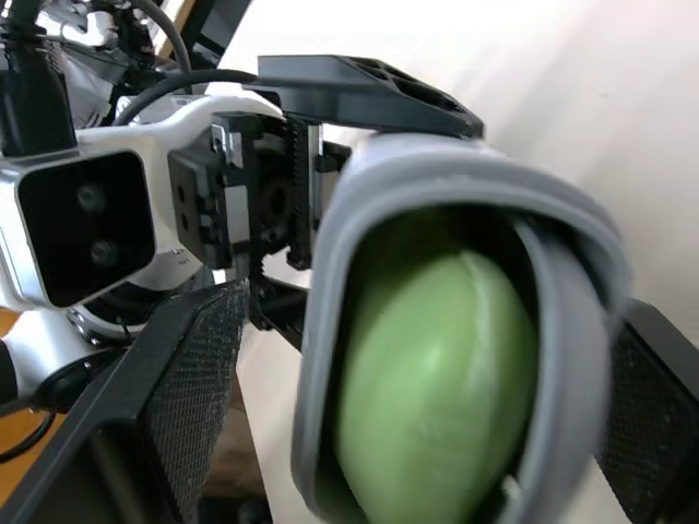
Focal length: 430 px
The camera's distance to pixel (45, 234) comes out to 10.8 cm.
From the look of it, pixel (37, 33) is 10.7 cm from the camera.
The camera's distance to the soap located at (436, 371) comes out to 5.4 cm.
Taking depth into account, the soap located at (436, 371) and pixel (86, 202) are 11.0 cm apart.
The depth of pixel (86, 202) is 11.8 cm.
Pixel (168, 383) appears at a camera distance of 6.0 cm.
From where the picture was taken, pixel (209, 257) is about 13.4 cm away.
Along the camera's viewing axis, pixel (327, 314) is 6.3 cm out.
